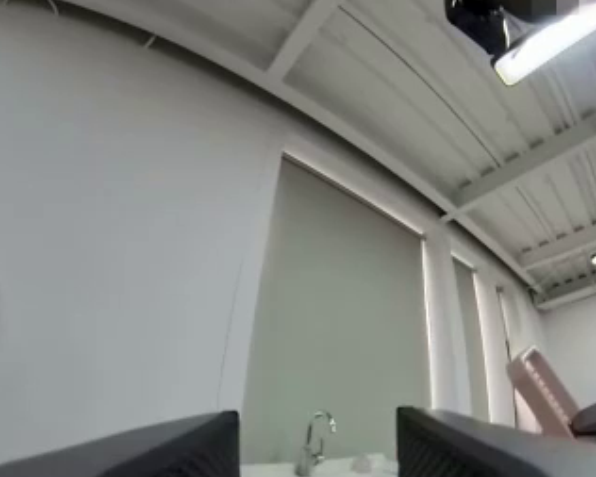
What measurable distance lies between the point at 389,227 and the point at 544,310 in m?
3.848

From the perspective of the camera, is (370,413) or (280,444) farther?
(370,413)

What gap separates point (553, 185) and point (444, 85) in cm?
159.2

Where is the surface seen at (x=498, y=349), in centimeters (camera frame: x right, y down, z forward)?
(200.6, 106.9, 230.4)

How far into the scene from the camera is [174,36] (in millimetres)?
1404

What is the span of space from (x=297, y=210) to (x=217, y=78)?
97.0 cm

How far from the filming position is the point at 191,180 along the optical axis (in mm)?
1250

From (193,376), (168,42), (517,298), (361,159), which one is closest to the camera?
(193,376)

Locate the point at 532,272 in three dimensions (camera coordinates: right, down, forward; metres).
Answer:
(3.270, 0.387, 3.228)

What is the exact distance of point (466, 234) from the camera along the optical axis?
2.705 meters

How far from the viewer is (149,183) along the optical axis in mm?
1130

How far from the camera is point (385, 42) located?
1.503 metres

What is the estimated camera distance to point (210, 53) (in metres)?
1.486

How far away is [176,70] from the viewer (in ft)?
4.955

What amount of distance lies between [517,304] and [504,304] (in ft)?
0.938

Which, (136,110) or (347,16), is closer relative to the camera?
(136,110)

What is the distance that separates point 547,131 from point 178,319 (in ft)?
8.883

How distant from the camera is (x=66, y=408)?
63.0cm

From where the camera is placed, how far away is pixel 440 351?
184.2 cm

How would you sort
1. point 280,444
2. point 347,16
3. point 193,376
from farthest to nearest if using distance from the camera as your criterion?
point 347,16 → point 280,444 → point 193,376

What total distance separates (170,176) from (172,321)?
0.629 m

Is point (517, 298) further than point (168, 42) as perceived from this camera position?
Yes

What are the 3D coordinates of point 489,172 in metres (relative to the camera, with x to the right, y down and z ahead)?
(1.635, -0.614, 2.162)
